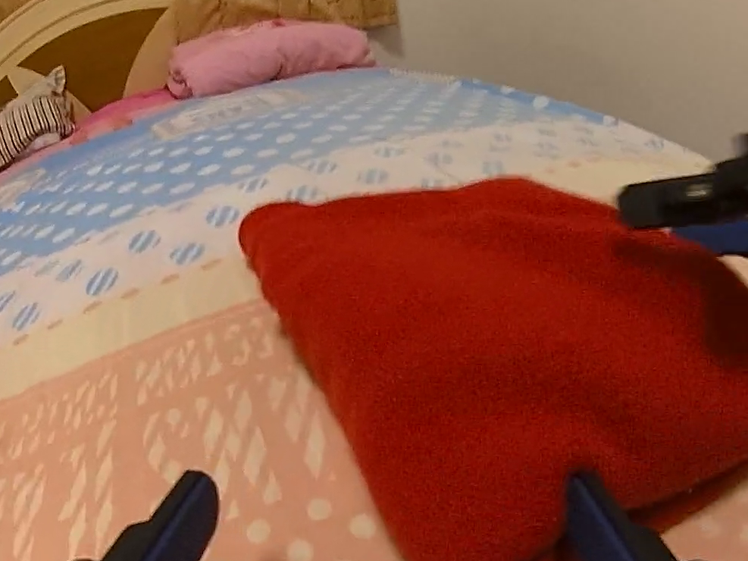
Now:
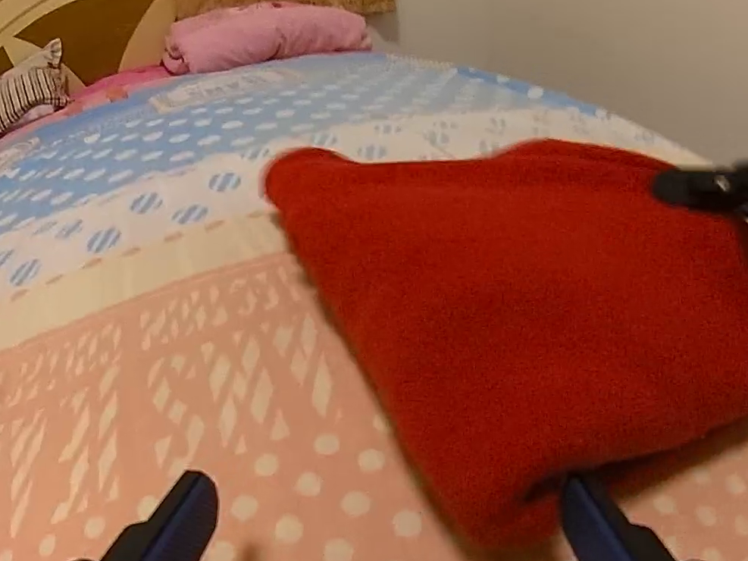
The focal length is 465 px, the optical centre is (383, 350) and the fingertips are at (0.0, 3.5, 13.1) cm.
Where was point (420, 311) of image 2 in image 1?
[402, 364]
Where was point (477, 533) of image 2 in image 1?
out of view
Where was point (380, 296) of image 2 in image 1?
[364, 348]
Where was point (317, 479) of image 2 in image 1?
[309, 548]
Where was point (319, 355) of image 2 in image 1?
[313, 411]
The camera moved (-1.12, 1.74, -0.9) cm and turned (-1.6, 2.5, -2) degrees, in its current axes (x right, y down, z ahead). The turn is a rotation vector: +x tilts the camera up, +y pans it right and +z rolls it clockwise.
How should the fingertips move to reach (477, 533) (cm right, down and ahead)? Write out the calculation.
In image 1: out of view, so can't triangulate
Depth ≈ 12.2 cm
Right of the camera ≈ 2.7 cm
Down from the camera ≈ 5.1 cm
Offset = (right, down, depth) − fingertips = (2.7, 5.1, 12.2) − (0.0, 3.5, 13.1) = (2.7, 1.6, -0.9) cm
Between the fingers? maybe
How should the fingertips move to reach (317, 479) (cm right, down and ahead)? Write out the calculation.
In image 1: (309, 548)
Lens distortion: too large to triangulate
Depth ≈ 16.1 cm
Right of the camera ≈ -2.4 cm
Down from the camera ≈ 4.6 cm
Offset = (right, down, depth) − fingertips = (-2.4, 4.6, 16.1) − (0.0, 3.5, 13.1) = (-2.4, 1.1, 3.0) cm
Between the fingers? no
